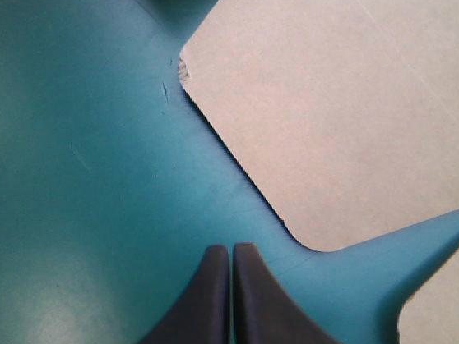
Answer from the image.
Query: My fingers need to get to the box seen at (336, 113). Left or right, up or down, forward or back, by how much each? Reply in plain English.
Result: You'd move 5.5 centimeters right, 2.4 centimeters up and 10.2 centimeters forward.
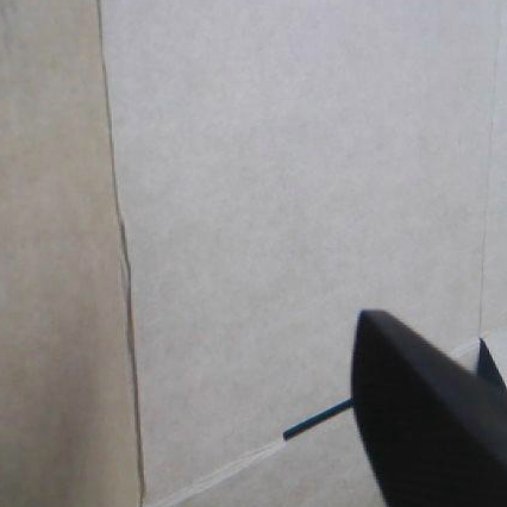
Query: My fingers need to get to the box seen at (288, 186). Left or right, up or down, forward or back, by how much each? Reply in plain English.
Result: You'd move 3.3 centimeters right, 0.7 centimeters up and 8.6 centimeters forward.
